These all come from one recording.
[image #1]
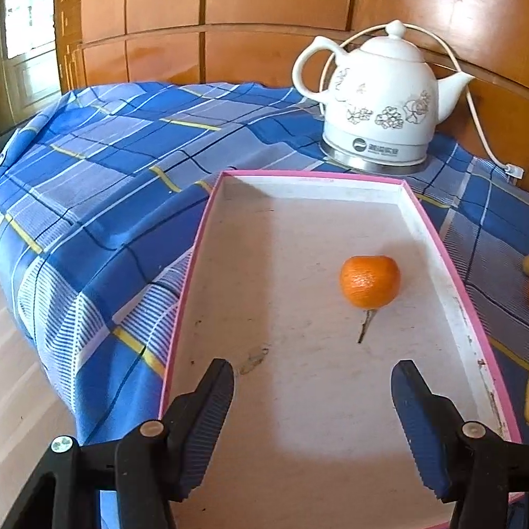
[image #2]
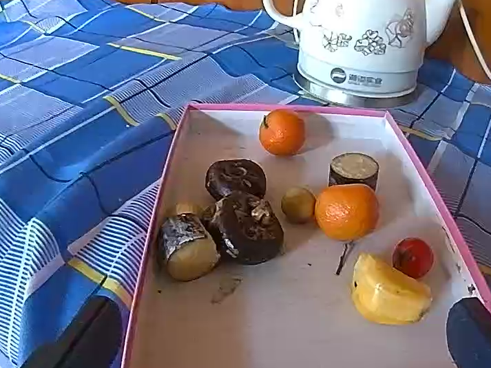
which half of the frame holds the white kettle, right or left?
Right.
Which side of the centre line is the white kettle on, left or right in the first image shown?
Right.
